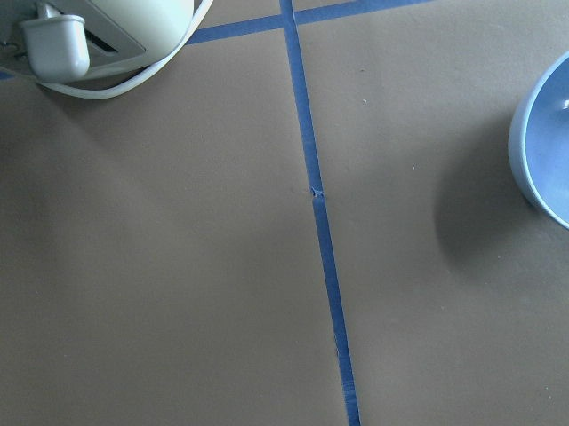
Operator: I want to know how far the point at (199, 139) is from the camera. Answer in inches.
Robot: About 12.7 inches
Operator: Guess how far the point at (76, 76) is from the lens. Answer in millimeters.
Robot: About 191 millimeters
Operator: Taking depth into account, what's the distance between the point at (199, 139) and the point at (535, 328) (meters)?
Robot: About 0.309 meters
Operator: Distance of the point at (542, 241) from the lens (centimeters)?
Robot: About 32.7 centimeters
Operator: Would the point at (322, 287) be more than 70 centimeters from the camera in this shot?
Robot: No
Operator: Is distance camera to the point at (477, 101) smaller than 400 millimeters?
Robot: Yes
